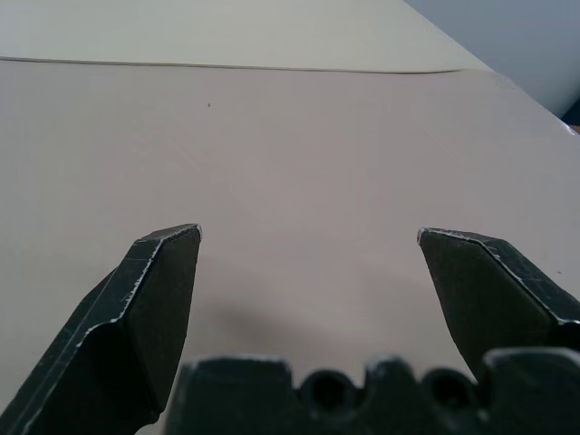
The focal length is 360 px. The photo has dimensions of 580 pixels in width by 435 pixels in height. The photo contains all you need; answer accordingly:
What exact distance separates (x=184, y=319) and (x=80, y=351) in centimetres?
3.2

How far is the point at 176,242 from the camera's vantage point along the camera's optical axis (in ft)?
0.266

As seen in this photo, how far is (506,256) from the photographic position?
0.072m

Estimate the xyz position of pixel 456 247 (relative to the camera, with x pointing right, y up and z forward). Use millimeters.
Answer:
(40, -7, 84)

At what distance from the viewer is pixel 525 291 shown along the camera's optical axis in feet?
0.206

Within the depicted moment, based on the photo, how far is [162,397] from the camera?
2.70 inches

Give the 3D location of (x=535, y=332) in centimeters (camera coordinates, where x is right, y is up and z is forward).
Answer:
(4.2, -2.0, 6.0)

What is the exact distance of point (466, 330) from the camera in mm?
79

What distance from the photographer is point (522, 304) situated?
63 millimetres

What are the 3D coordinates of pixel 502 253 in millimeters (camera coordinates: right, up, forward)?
(44, -7, 72)

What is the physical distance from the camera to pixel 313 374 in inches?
2.33

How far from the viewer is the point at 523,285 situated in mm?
64

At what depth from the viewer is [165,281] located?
72mm
